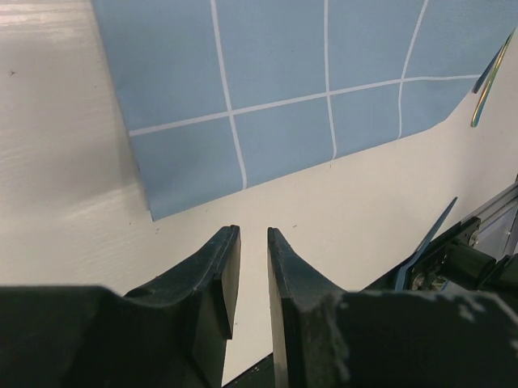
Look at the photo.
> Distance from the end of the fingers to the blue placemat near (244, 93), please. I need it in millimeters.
about 106 millimeters
